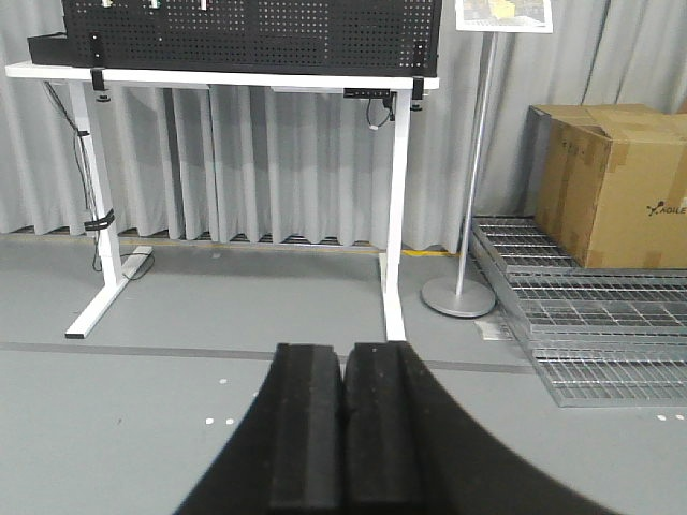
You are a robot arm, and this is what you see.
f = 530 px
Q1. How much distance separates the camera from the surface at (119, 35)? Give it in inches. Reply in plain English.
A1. The distance between the lens and the surface at (119, 35) is 56.3 inches.

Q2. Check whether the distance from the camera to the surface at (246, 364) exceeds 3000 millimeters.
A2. Nope

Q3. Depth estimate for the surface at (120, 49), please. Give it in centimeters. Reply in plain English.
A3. The estimated depth of the surface at (120, 49) from the camera is 144.3 centimeters.

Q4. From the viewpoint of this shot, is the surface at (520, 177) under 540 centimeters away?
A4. Yep

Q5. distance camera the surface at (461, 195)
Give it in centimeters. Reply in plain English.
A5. The range from the camera to the surface at (461, 195) is 228.9 centimeters.

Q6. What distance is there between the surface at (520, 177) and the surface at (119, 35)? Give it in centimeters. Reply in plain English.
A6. The surface at (520, 177) and the surface at (119, 35) sit about 174.8 centimeters from each other.

